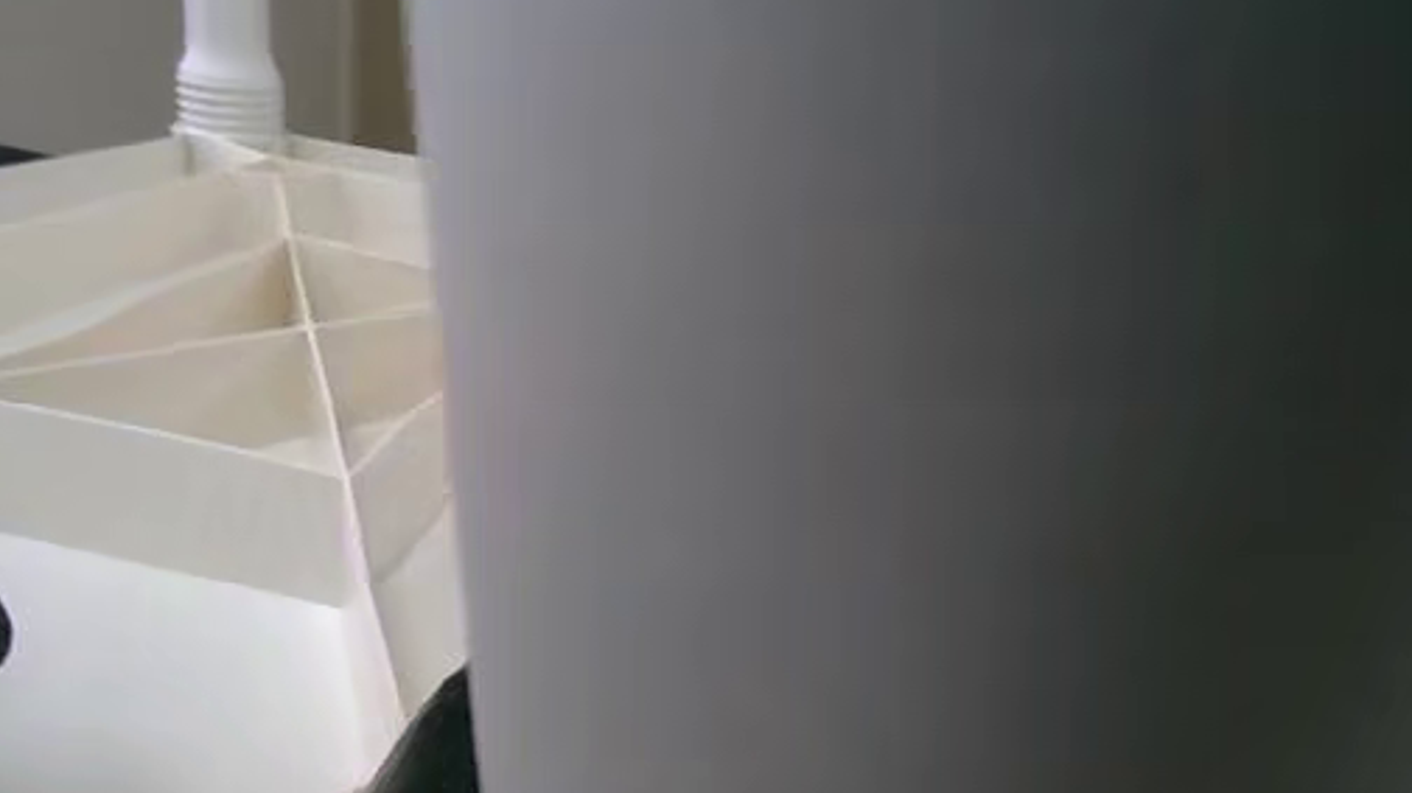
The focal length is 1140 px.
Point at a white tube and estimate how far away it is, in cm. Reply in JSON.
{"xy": [228, 82], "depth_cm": 53.9}
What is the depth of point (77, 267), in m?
0.40
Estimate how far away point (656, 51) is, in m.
0.05
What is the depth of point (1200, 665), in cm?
5.1
